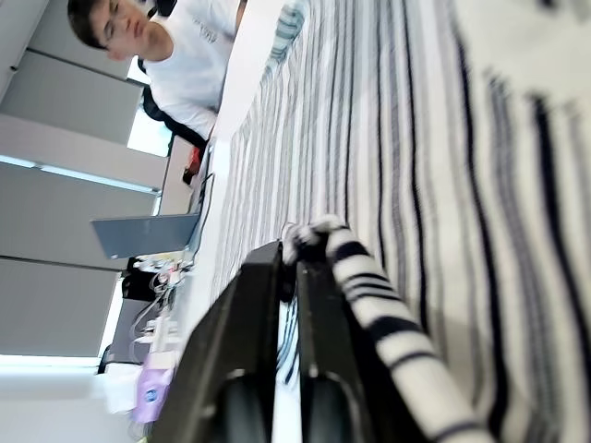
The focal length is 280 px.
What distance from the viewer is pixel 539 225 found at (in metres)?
0.07

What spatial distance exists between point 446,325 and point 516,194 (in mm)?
41

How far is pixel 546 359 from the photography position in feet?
0.20

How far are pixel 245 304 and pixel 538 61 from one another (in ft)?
0.33

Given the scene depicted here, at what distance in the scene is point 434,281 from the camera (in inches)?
3.54

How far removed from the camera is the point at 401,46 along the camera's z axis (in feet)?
0.42

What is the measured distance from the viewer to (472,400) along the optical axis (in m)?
0.07

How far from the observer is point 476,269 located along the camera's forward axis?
0.08 m

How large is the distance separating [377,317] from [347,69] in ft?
0.53

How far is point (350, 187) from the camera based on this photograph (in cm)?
14.3

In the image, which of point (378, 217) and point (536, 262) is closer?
point (536, 262)

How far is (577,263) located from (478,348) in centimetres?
3.1

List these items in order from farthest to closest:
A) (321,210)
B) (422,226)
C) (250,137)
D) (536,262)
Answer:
(250,137)
(321,210)
(422,226)
(536,262)

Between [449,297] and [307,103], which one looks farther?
[307,103]

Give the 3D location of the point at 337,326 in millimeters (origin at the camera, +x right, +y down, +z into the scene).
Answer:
(9, 19, 62)

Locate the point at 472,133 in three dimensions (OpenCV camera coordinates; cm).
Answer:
(5.5, -3.3, 8.8)

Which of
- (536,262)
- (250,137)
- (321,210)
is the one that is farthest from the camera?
(250,137)

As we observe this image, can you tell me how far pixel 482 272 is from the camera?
0.08 m

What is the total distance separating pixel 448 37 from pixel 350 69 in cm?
7.3

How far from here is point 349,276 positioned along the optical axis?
0.08 metres

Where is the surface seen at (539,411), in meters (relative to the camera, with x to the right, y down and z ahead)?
(0.054, 0.038, 0.061)

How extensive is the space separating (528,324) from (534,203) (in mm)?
30
